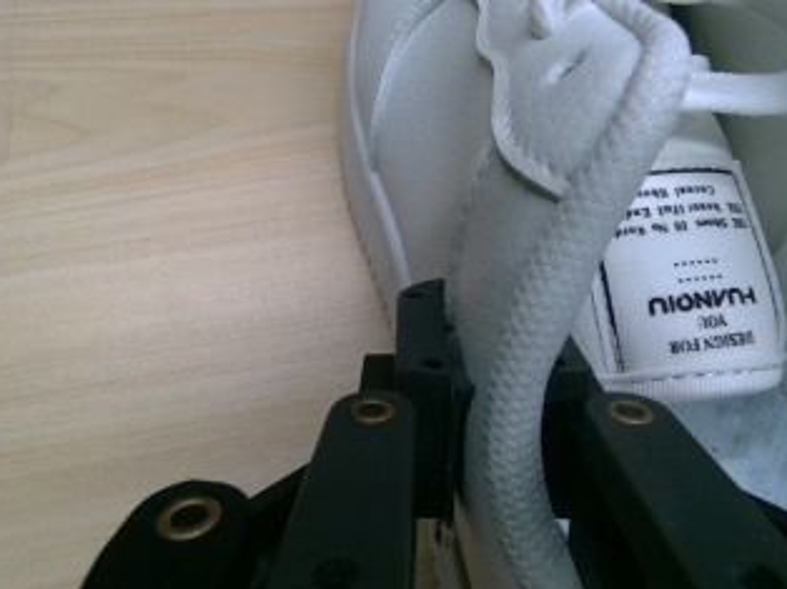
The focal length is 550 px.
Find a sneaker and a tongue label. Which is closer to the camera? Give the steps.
Sneaker: pixel (547, 174), depth: about 8.0 cm
Tongue label: pixel (687, 304), depth: about 11.1 cm
Comparison: 8.0 < 11.1
Answer: sneaker
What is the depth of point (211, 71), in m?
0.190
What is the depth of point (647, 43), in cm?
8.0
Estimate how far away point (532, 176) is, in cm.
8.1
